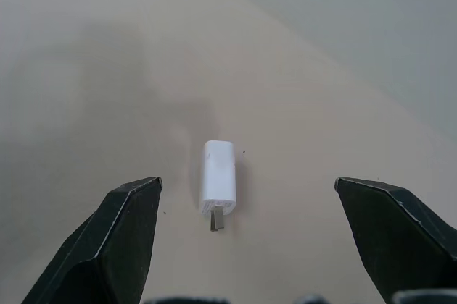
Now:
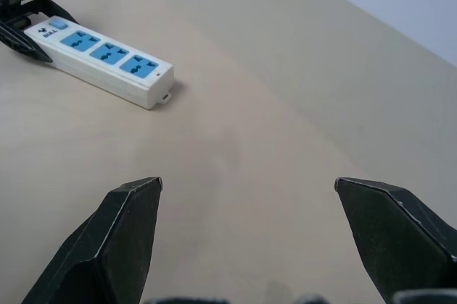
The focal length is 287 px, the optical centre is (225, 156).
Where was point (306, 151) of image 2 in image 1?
[221, 9]
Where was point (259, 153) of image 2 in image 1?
[169, 15]
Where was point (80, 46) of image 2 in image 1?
out of view
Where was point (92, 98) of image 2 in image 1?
out of view
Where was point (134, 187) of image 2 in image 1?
on the gripper
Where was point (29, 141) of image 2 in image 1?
out of view
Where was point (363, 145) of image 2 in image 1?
out of view
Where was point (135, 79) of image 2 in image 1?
out of view
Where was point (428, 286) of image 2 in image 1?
on the gripper
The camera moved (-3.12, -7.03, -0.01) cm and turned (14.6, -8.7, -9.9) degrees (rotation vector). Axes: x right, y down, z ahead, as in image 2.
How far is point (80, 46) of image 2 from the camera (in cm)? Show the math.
Same point in image 1: out of view, so can't triangulate
Depth by eye ≈ 33.4 cm
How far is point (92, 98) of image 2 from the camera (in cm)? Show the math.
Same point in image 1: out of view, so can't triangulate
Depth by eye ≈ 33.5 cm
